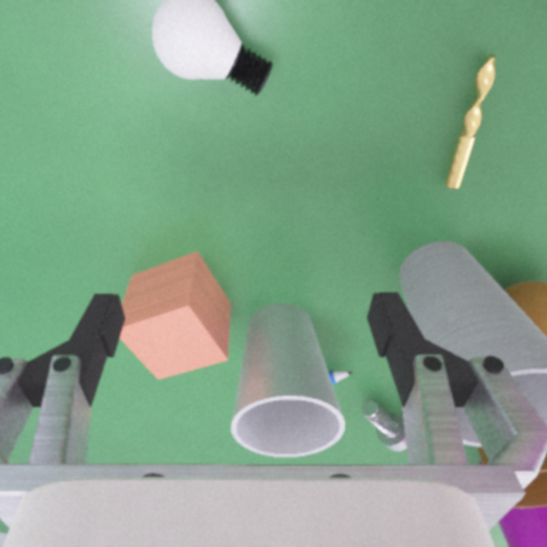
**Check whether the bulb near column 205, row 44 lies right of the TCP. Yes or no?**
No

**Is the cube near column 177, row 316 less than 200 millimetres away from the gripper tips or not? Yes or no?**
Yes

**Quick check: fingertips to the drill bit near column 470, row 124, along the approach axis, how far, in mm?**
Estimated 122 millimetres.

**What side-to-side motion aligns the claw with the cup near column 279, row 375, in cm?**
Roughly 2.2 centimetres to the right for the cup near column 279, row 375.

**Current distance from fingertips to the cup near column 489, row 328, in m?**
Something like 0.140 metres.

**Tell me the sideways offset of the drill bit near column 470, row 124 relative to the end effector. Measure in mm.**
From here, 118 millimetres to the right.

